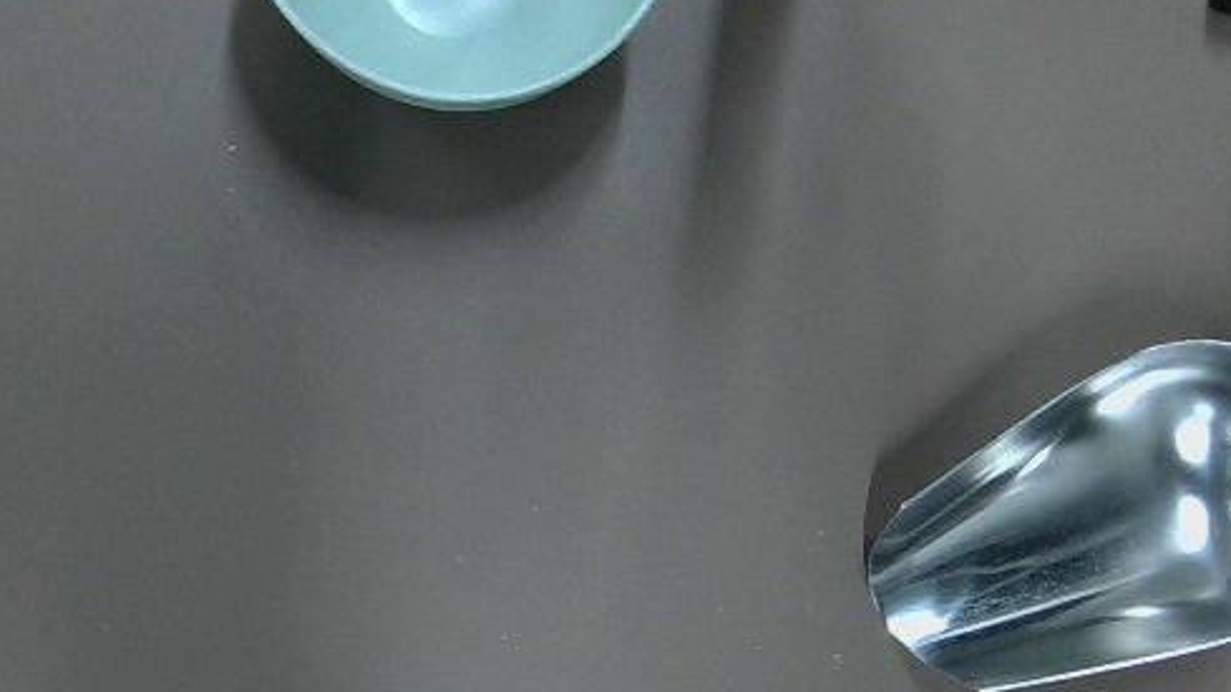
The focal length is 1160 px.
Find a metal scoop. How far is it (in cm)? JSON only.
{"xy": [1111, 537], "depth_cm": 38.9}
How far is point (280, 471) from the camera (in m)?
0.391
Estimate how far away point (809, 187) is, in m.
0.406
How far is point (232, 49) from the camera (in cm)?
39.5
